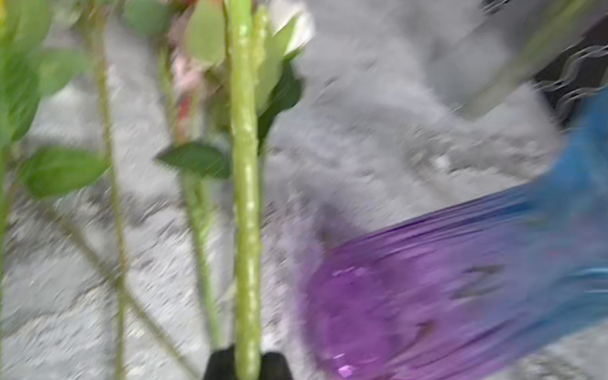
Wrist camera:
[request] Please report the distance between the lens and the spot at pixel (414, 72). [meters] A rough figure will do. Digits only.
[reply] 0.56
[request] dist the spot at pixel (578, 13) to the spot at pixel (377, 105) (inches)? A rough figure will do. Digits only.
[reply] 8
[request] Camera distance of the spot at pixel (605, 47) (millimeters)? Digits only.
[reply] 692
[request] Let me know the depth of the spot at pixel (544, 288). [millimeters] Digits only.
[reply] 224
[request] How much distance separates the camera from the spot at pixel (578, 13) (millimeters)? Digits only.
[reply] 463
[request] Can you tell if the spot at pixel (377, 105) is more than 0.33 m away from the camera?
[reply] yep
